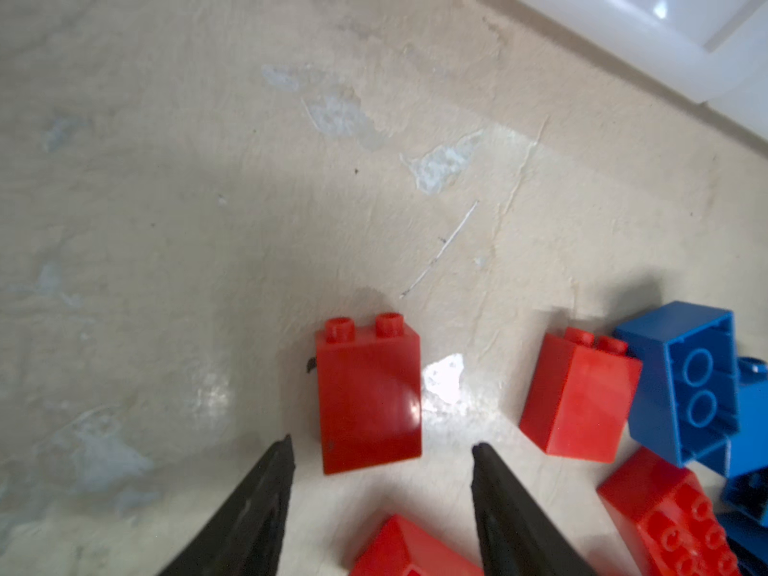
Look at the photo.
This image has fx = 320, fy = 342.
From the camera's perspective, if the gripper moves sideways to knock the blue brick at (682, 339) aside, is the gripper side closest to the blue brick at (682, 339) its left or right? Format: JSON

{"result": "right"}

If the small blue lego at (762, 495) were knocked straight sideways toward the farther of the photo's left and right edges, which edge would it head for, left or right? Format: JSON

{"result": "left"}

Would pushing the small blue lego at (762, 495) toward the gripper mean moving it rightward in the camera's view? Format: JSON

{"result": "no"}

